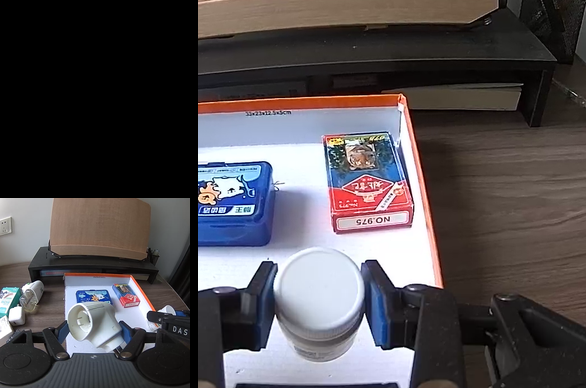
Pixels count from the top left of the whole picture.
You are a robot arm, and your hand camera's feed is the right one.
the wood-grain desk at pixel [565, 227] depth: 32 centimetres
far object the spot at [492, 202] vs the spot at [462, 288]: The spot at [492, 202]
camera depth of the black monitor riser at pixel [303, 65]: 33 centimetres
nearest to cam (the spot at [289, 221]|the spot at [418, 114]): The spot at [289, 221]
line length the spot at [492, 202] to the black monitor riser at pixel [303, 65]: 19 centimetres
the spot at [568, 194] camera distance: 34 centimetres
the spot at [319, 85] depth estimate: 35 centimetres
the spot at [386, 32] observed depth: 37 centimetres
